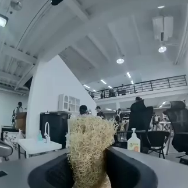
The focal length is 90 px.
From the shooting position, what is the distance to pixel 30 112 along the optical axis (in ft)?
5.215

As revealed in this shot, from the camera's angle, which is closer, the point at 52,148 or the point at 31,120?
the point at 52,148

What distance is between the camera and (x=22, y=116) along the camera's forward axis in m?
2.219

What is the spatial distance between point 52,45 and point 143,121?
227.4cm

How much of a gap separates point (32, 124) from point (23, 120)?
3.625ft

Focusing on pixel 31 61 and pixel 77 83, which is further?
pixel 77 83

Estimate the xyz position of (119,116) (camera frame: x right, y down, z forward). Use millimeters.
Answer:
(1362, 1189, 4486)

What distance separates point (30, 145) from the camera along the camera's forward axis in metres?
0.941

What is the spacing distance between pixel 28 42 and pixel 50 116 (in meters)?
1.861

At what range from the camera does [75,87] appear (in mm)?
4273

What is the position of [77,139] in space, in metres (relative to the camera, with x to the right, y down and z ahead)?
(-0.016, 0.045, 0.081)

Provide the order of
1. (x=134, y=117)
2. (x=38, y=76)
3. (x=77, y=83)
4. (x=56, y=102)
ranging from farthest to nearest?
(x=77, y=83)
(x=56, y=102)
(x=38, y=76)
(x=134, y=117)

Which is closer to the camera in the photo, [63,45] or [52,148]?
[52,148]

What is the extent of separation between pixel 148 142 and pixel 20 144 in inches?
72.13

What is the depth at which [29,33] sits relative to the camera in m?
1.504

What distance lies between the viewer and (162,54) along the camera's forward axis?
518.0cm

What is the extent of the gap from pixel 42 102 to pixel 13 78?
247.8 centimetres

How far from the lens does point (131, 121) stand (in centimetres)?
138.5

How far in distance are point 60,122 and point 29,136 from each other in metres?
0.734

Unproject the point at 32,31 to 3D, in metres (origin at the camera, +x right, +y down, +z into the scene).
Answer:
(-1.289, -1.371, 1.473)

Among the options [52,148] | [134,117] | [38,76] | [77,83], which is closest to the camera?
[52,148]

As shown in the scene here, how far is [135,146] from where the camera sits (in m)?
0.556

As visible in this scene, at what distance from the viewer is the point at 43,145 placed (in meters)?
1.055
